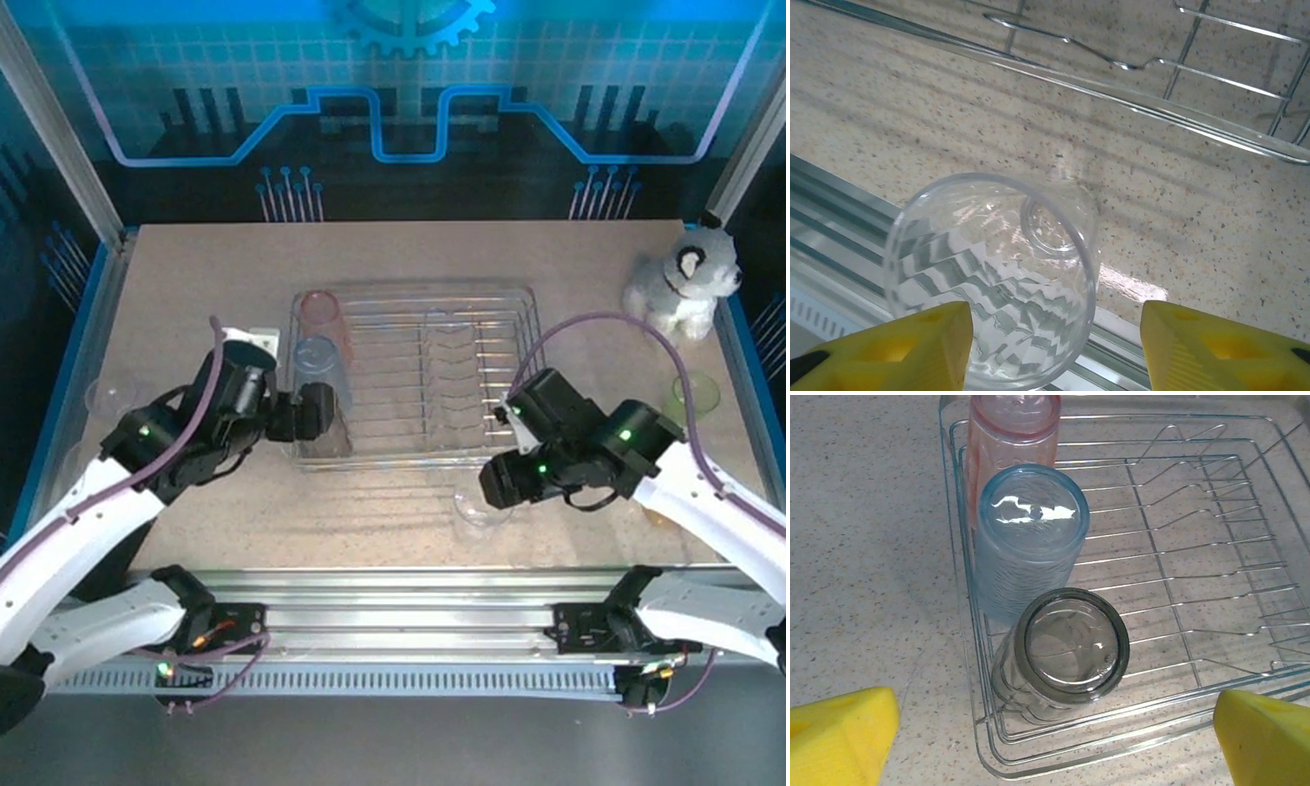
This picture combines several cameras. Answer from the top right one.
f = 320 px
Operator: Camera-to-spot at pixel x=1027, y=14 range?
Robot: 233mm
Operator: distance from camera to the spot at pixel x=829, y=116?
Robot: 290mm
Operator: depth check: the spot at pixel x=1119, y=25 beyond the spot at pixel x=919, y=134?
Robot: Nope
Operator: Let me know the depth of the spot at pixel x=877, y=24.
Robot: 259mm
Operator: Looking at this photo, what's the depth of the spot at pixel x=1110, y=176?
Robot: 235mm
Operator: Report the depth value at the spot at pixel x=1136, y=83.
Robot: 221mm
